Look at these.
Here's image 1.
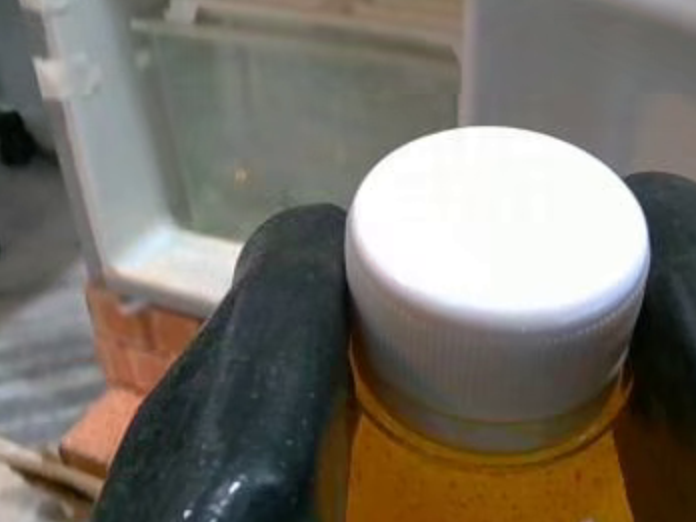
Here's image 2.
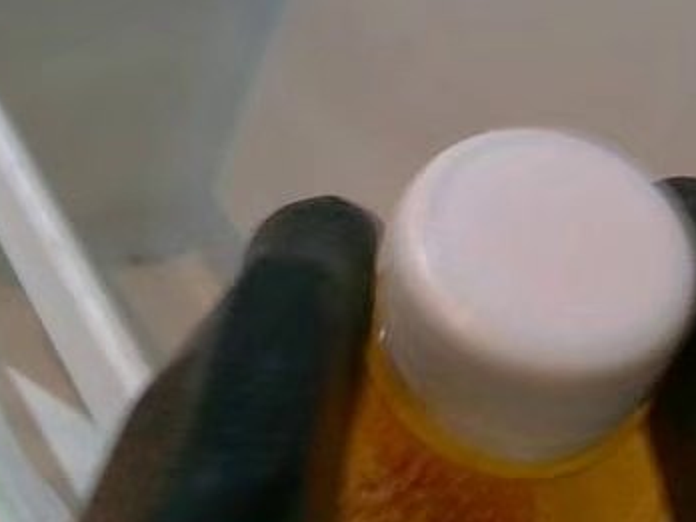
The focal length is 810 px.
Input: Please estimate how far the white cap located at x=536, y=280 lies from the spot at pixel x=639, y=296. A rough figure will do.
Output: About 1cm
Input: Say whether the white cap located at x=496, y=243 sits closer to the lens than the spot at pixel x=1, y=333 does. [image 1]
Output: Yes
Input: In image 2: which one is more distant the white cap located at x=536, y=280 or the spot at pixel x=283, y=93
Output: The spot at pixel x=283, y=93
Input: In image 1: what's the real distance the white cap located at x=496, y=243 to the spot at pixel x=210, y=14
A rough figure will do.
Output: About 66cm
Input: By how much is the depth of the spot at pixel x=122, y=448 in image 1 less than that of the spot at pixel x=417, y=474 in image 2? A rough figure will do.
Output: 2cm
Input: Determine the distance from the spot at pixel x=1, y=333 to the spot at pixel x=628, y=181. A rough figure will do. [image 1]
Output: About 111cm
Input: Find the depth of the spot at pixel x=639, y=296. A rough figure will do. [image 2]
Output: About 7cm
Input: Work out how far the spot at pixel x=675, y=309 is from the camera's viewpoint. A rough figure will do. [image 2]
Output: About 7cm
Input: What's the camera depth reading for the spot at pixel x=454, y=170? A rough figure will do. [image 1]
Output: About 8cm
